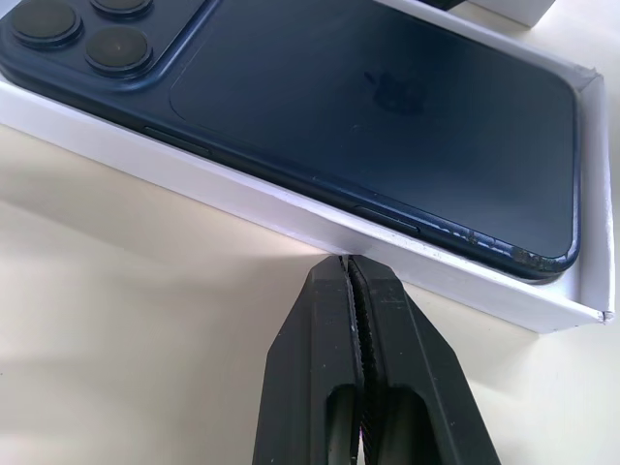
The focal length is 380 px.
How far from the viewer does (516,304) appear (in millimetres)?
94

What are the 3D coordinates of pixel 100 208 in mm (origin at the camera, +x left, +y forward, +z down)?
(56, 101, -7)

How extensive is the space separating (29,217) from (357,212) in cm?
8.6

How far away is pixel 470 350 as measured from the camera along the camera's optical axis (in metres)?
0.10

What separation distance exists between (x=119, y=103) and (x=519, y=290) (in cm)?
10.2

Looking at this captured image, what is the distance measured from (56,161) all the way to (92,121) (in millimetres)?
25

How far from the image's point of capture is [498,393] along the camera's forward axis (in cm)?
10.2

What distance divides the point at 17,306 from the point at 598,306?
0.14 m

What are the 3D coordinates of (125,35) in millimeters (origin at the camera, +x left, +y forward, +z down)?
(46, 94, -50)

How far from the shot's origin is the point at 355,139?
95 millimetres

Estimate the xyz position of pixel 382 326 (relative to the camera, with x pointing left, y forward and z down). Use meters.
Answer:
(-0.012, 0.065, 0.016)

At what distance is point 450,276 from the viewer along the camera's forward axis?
0.305 feet

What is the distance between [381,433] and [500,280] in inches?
1.86

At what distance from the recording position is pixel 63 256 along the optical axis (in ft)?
0.32

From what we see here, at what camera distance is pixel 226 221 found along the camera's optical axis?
0.10m

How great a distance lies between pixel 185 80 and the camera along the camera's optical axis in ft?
0.31

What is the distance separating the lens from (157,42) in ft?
0.32

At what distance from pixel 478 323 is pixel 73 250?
0.364 ft
